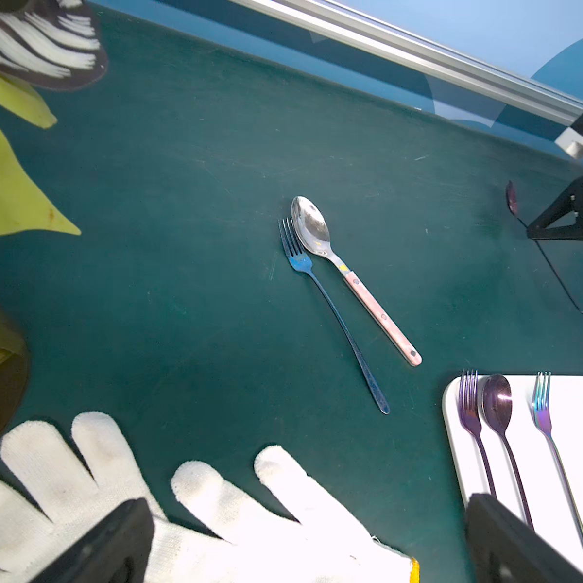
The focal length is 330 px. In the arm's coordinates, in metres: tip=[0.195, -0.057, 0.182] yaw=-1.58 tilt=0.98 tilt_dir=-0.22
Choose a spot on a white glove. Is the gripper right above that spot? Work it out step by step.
White glove: at (202, 504)
Where the gripper would land: (242, 492)
Gap right in the picture ≈ -0.027 m
Gap up in the picture ≈ -0.007 m
Picture right, in the arm's axes = (cos(yaw), sin(yaw)) = (cos(-1.58), sin(-1.58)) = (-0.009, -1.000)
Picture up, in the arm's axes = (-sin(yaw), cos(yaw)) = (1.000, -0.009)
Move = gap right × picture right + gap up × picture up = -0.027 × (-0.009, -1.000) + (-0.007) × (1.000, -0.009) = (-0.007, 0.027) m
Target = tip + move = (0.195, -0.057) + (-0.007, 0.027) = (0.188, -0.030) m
Distance to move = √((-0.007)² + 0.027²) = 0.028 m
Lined up (within 0.02 m)? 0.028 ≥ 0.02, so no
